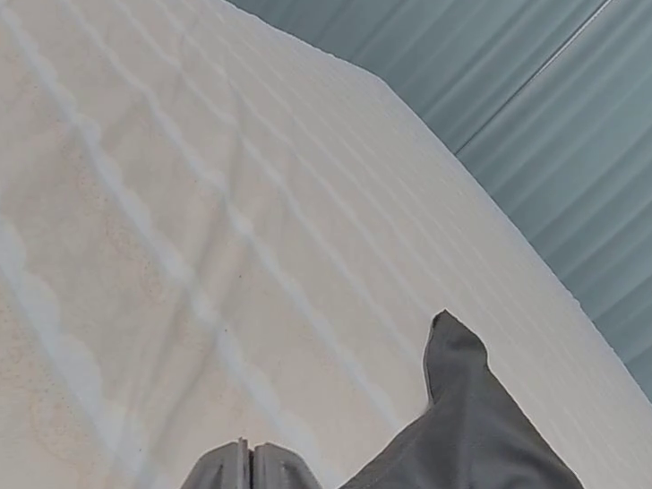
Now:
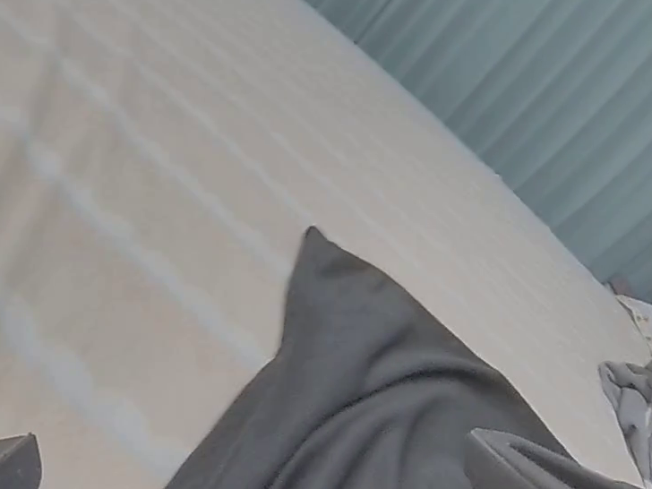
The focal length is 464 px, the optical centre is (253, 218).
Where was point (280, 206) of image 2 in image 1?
[403, 295]
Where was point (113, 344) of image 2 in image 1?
[293, 378]
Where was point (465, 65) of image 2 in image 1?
[555, 190]
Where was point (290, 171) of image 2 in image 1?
[411, 267]
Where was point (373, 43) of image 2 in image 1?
[469, 158]
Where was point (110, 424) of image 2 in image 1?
[293, 440]
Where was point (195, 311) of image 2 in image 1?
[348, 367]
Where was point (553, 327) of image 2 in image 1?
[619, 451]
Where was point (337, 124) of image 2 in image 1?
[444, 231]
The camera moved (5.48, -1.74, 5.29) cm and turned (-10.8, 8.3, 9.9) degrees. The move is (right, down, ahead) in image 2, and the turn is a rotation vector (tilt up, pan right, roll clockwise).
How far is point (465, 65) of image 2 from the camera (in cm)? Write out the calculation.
In image 1: (555, 190)
Lens distortion: too large to triangulate
Depth ≈ 144.4 cm
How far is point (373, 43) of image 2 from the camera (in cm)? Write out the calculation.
In image 1: (469, 158)
Lens distortion: too large to triangulate
Depth ≈ 153.1 cm
